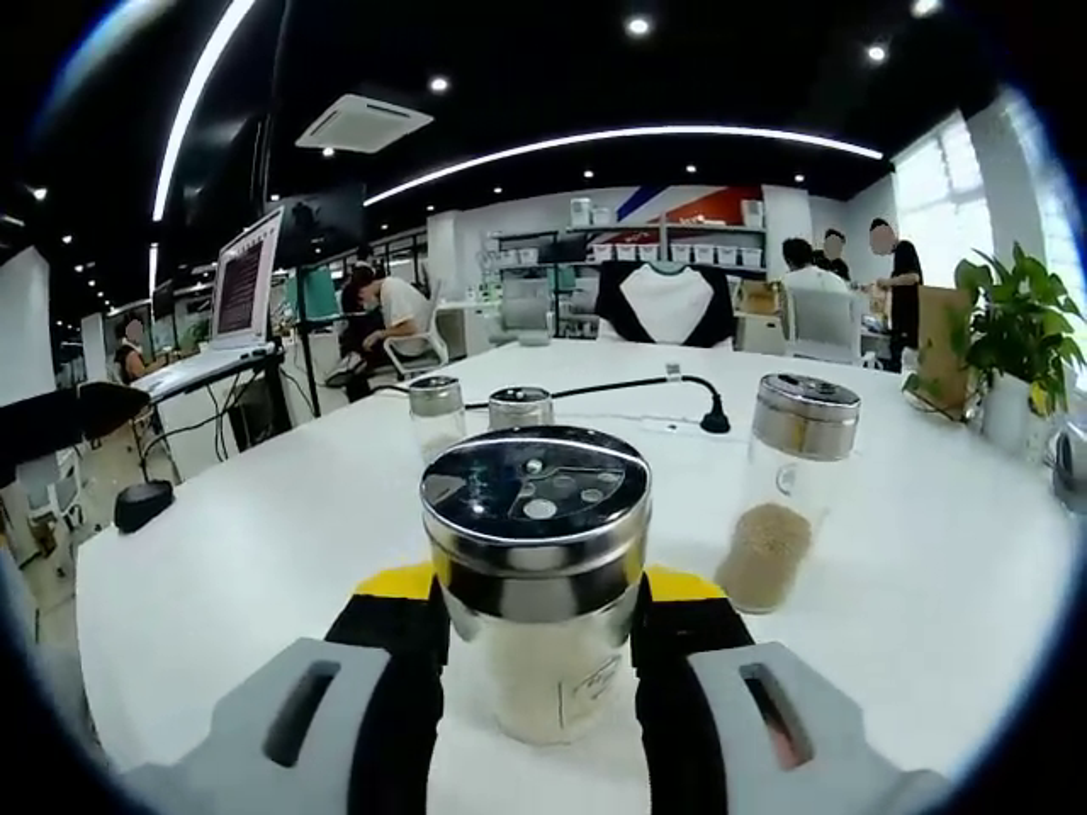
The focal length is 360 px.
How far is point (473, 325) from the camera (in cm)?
327.8
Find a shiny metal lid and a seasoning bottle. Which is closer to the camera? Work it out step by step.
Shiny metal lid: pixel (432, 394), depth ≈ 27.0 cm
Seasoning bottle: pixel (805, 416), depth ≈ 11.8 cm
Depths: 11.8 < 27.0
Closer to the camera: seasoning bottle
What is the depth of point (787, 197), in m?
3.217
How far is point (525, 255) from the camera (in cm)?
520.7
